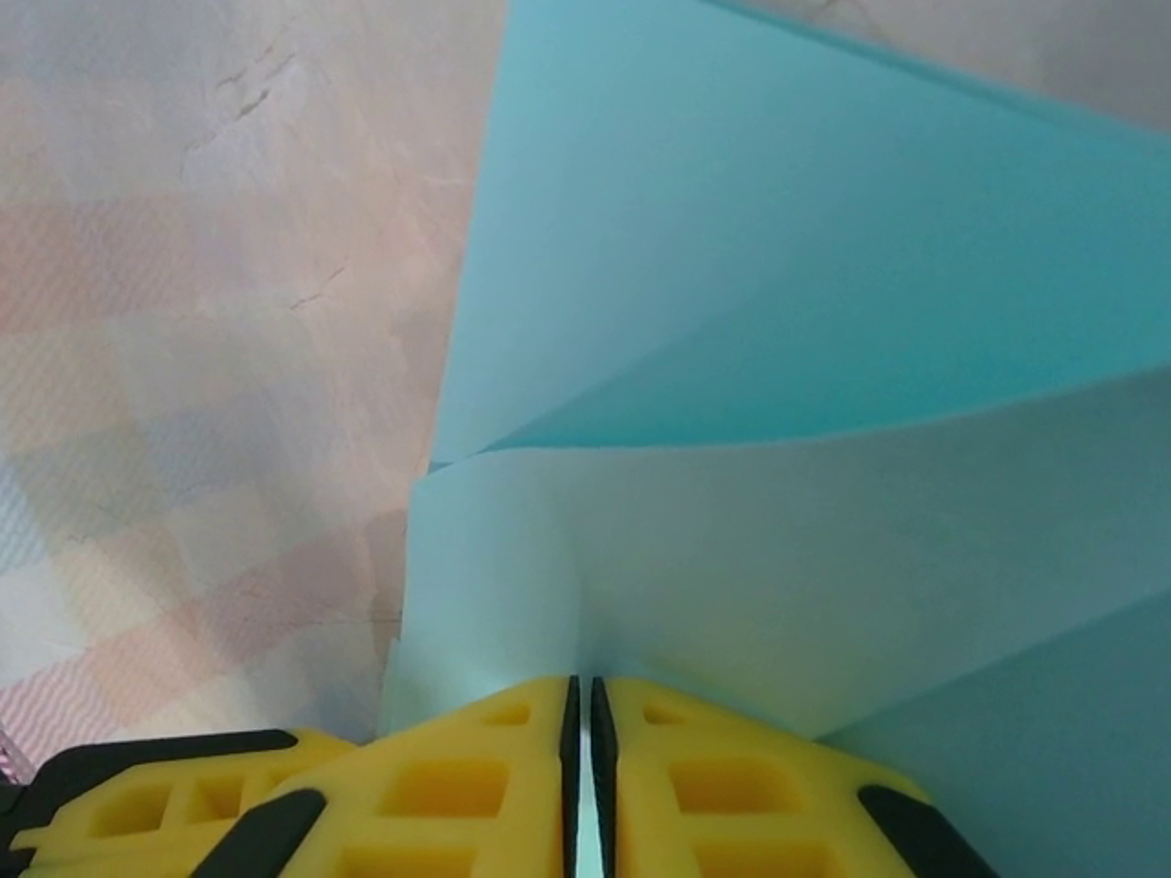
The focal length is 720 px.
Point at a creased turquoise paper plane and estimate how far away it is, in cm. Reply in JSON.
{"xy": [802, 434], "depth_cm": 6.3}
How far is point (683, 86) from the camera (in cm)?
6.0
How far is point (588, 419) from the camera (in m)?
0.08
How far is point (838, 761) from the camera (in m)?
0.07
